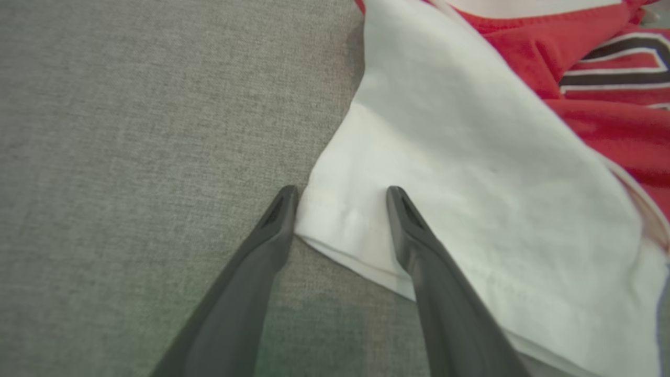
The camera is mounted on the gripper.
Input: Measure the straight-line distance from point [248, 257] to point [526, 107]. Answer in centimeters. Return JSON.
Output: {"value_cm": 10.1}
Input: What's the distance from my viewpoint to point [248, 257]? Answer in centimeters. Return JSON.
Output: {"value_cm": 7.1}
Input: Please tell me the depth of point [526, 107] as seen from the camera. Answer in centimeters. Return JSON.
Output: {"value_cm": 8.4}
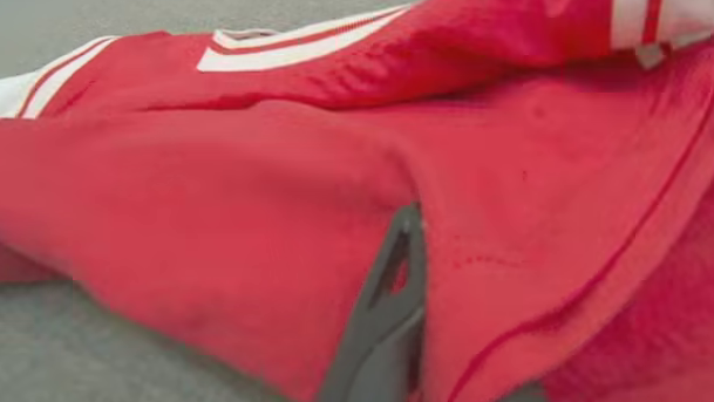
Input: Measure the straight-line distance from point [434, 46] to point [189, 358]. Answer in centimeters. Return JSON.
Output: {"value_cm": 12.0}
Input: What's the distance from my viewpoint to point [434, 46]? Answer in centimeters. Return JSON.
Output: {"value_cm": 17.5}
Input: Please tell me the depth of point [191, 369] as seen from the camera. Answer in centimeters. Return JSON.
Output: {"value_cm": 17.7}
